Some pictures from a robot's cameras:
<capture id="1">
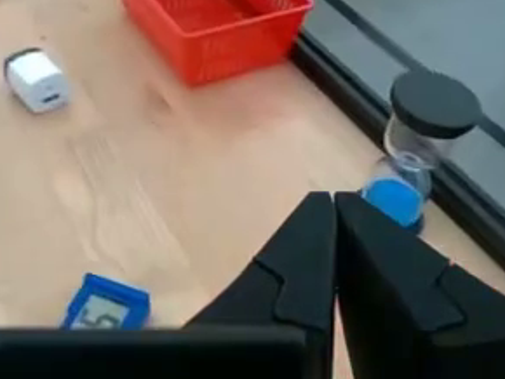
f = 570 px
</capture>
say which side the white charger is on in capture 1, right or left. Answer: Left.
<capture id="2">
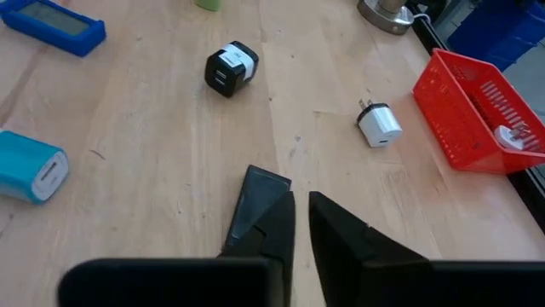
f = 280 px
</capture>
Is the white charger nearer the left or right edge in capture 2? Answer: Right.
